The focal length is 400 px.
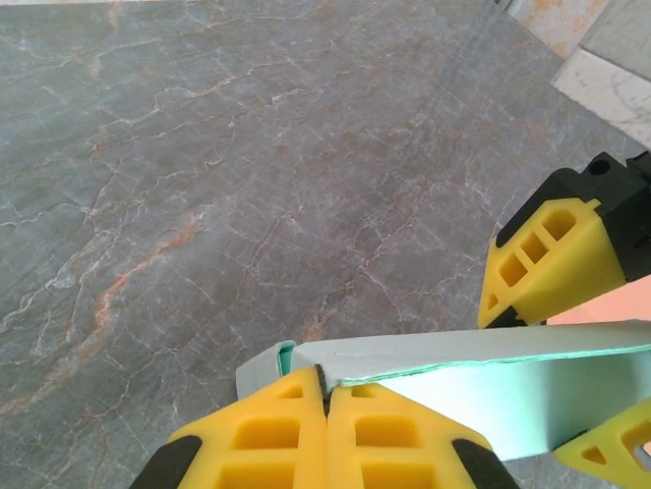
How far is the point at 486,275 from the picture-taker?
0.538 ft

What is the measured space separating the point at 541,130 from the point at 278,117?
30.2cm

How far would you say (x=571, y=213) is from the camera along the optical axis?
0.459 feet

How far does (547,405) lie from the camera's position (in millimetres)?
123

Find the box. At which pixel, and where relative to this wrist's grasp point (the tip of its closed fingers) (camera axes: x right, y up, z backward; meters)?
(489, 393), offset (0.049, -0.009, -0.024)

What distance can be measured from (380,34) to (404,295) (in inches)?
13.19

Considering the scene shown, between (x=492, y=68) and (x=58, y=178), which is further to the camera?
(x=492, y=68)

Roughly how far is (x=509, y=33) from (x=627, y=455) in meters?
0.608

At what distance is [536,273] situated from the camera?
0.147 metres

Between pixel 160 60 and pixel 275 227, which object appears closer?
pixel 275 227

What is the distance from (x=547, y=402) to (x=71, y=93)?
333mm

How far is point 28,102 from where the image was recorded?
0.877 feet

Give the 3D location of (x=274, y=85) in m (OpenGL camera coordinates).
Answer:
(-0.041, 0.141, -0.350)

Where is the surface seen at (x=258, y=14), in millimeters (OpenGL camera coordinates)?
(-63, 235, -406)

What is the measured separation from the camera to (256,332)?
8.89 inches

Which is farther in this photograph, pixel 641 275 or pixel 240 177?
pixel 240 177

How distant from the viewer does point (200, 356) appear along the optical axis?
0.691ft

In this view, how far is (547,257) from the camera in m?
0.144
